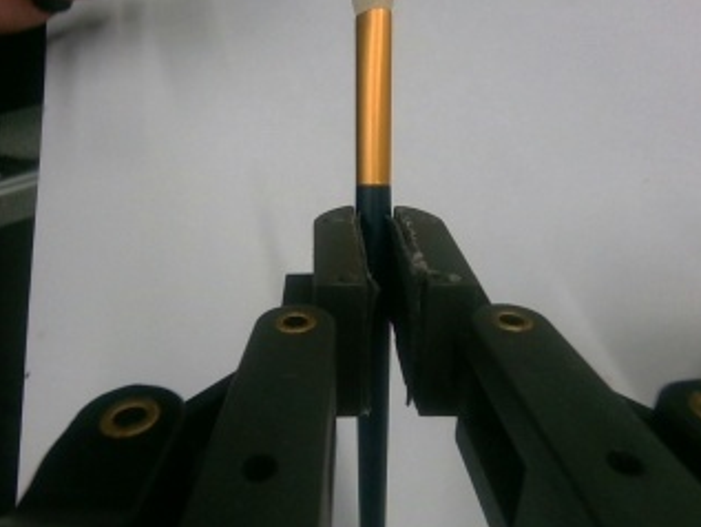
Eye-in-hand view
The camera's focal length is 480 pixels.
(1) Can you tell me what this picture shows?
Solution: A black robotic gripper holds a slim, dark-handled brush with a gold-coloured band upright in the view, over a plain white surface.
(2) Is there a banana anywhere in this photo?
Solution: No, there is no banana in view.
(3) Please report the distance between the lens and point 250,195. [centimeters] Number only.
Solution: 26.1
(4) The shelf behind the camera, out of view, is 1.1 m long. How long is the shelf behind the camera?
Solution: The shelf behind the camera is 1.1 m long.
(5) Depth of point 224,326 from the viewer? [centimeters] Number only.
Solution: 21.8
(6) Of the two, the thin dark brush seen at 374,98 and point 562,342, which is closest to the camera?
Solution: point 562,342
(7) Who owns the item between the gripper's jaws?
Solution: I can't tell who owns it from the photo.
